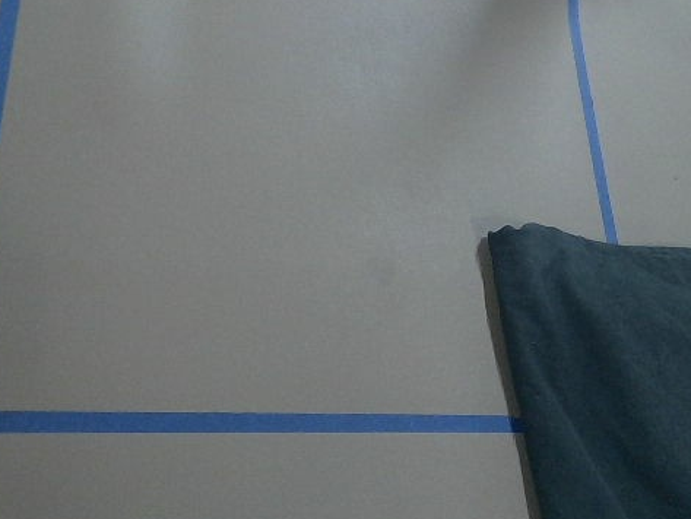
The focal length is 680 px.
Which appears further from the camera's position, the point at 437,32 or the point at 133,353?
the point at 437,32

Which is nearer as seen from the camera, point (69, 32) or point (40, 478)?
point (40, 478)

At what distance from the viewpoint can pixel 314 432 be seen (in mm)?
364

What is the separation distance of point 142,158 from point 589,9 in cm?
38.7

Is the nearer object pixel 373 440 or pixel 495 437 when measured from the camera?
pixel 373 440

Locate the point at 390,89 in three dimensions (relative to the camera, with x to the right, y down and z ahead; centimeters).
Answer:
(3.0, -11.4, 45.7)

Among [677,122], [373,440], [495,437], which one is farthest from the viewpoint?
[677,122]

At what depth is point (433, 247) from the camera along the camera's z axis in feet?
1.400

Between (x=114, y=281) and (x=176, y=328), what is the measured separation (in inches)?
1.57

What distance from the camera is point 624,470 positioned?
0.410m

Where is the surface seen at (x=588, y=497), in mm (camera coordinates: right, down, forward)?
(142, 139, 395)

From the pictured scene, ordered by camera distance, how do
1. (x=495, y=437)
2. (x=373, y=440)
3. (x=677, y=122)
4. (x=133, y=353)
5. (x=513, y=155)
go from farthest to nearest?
(x=677, y=122) → (x=513, y=155) → (x=495, y=437) → (x=373, y=440) → (x=133, y=353)

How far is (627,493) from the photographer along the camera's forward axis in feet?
1.335

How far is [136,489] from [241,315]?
102 millimetres

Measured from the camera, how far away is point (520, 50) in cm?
51.2

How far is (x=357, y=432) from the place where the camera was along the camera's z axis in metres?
0.371

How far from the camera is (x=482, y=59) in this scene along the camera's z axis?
49.5cm

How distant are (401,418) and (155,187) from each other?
7.42 inches

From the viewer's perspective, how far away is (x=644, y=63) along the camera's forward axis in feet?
1.822

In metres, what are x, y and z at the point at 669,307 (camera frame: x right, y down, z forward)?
(0.226, 0.034, 0.471)

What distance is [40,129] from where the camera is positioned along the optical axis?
1.208 ft

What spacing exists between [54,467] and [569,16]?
1.588ft

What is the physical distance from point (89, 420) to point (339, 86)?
0.252 metres
